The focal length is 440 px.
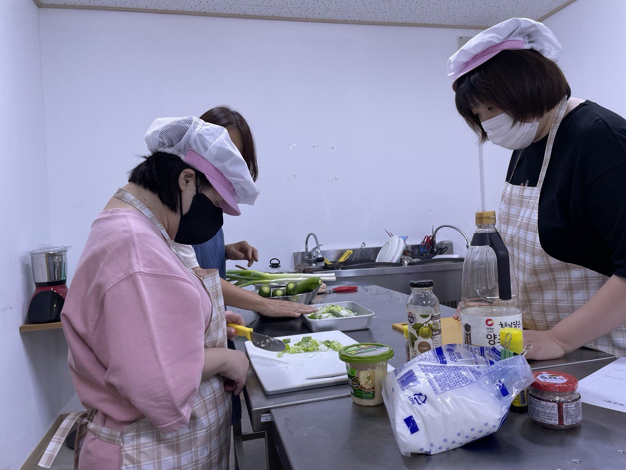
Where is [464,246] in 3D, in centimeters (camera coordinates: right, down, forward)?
(142, 11, 412)

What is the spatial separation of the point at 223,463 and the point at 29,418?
202 cm

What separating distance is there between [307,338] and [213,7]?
3076 millimetres

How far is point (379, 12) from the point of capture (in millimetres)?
3736

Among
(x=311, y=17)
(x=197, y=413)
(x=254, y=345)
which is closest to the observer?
(x=197, y=413)

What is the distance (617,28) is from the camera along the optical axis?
129 inches

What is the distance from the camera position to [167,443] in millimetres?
986

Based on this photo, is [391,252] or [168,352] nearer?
[168,352]

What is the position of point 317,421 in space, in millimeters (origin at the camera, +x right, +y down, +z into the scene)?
(9, 362, 855)

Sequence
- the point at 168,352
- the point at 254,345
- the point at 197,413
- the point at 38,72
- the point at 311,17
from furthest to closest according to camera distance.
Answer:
the point at 311,17, the point at 38,72, the point at 254,345, the point at 197,413, the point at 168,352

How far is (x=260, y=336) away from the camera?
1.28 metres

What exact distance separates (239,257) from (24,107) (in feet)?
5.77

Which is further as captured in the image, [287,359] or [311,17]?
[311,17]

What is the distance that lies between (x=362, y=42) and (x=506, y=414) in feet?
12.3

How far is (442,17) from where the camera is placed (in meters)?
3.90

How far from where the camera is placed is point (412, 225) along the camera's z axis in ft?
13.2

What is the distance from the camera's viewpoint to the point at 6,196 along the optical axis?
2.42 metres

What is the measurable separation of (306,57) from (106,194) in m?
2.00

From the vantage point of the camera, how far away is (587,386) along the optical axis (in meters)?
0.92

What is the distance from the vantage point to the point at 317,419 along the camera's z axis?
0.86m

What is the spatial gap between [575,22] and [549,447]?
13.3ft

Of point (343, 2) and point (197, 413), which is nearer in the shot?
point (197, 413)

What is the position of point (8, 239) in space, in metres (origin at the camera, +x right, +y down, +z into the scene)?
(-1.68, 0.02, 2.42)
